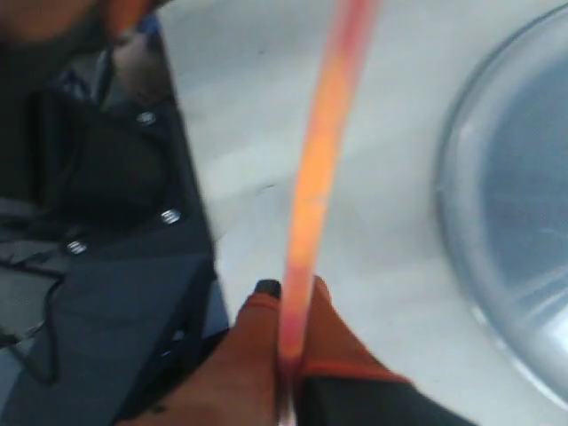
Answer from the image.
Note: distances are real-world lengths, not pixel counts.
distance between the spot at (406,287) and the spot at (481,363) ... 5.6 centimetres
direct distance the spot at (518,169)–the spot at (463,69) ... 7.3 centimetres
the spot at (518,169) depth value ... 25.8 centimetres
